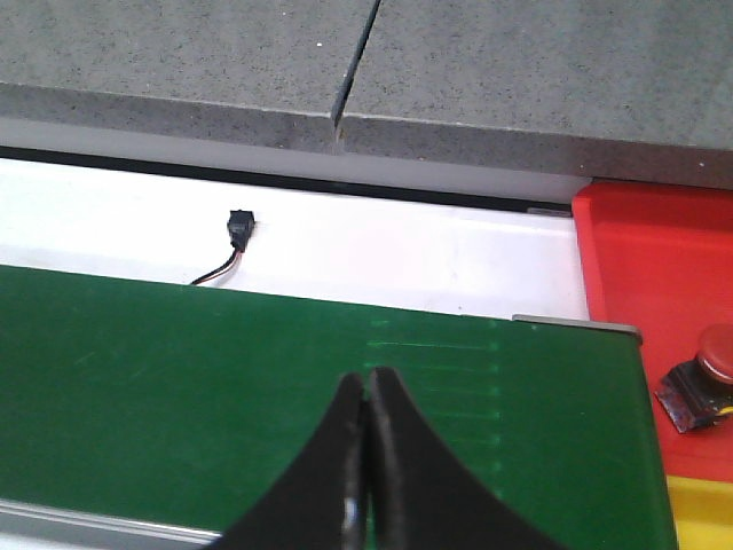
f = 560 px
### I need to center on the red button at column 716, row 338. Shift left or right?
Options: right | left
right

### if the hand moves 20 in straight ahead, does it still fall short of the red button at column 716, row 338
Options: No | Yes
No

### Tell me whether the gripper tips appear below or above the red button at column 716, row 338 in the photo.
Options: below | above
below

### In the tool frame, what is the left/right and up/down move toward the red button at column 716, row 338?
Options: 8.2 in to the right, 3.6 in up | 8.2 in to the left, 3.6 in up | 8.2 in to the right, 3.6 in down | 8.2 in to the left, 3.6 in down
8.2 in to the right, 3.6 in down

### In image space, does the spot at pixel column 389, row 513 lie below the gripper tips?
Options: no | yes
yes

